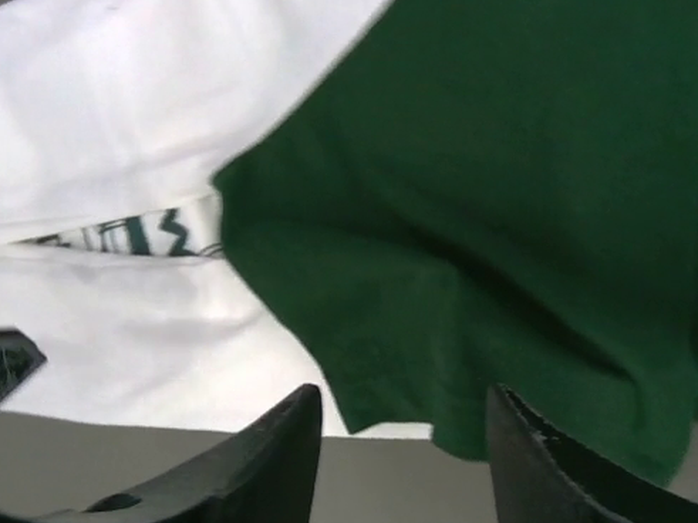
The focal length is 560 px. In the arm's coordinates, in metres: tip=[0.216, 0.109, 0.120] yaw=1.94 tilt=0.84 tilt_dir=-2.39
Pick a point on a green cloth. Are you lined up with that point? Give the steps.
Green cloth: pixel (519, 196)
Spot straight below the gripper: (473, 351)
Offset right in the image ≈ 0.009 m
Offset up in the image ≈ 0.061 m
Image right, in the arm's axes = (cos(yaw), sin(yaw)) = (cos(1.94), sin(1.94)) = (-0.361, 0.933)
Image up, in the arm's axes = (-sin(yaw), cos(yaw)) = (-0.933, -0.361)
Move = offset right × image right + offset up × image up = 0.009 × (-0.361, 0.933) + 0.061 × (-0.933, -0.361) = (-0.060, -0.014) m
Target = tip + move = (0.216, 0.109) + (-0.060, -0.014) = (0.156, 0.095) m
Length of the move = √((-0.060)² + (-0.014)²) = 0.062 m
Lined up (within 0.02 m)? 0.062 ≥ 0.02, so no
